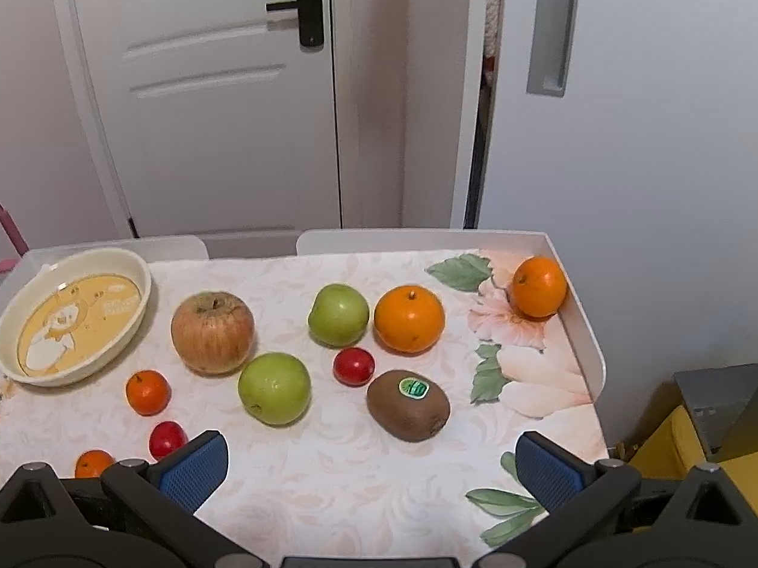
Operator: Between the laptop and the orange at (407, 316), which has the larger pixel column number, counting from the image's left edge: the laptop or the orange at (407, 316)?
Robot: The laptop.
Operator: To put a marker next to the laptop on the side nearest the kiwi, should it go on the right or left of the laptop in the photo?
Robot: Left.
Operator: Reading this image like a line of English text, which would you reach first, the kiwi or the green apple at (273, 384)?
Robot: The green apple.
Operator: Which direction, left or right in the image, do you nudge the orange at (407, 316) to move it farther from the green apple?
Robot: Right.
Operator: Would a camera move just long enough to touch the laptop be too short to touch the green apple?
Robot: No.
